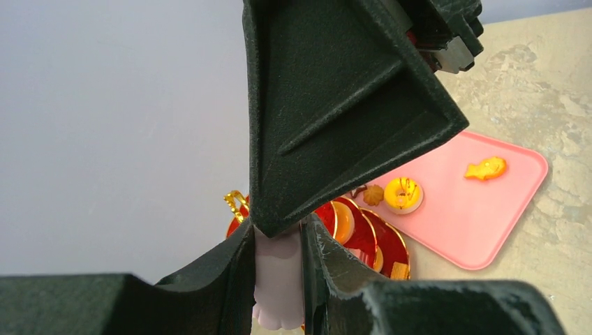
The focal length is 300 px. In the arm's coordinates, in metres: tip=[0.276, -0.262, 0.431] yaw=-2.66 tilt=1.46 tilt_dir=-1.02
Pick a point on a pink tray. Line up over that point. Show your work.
Pink tray: pixel (463, 220)
Where the gripper would land: (444, 324)
Error right in the picture ≈ 0.069 m
Error up in the picture ≈ 0.147 m
Picture right, in the arm's axes = (cos(yaw), sin(yaw)) = (cos(-2.66), sin(-2.66)) = (-0.886, -0.463)
Picture up, in the arm's axes = (-sin(yaw), cos(yaw)) = (0.463, -0.886)
Move = error right × picture right + error up × picture up = 0.069 × (-0.886, -0.463) + 0.147 × (0.463, -0.886) = (0.007, -0.162) m
Goal = tip + move = (0.276, -0.262) + (0.007, -0.162) = (0.283, -0.424) m
Distance to move = √(0.007² + (-0.162)²) = 0.162 m
Lined up to begin with (within 0.02 m)? 0.162 ≥ 0.02, so no
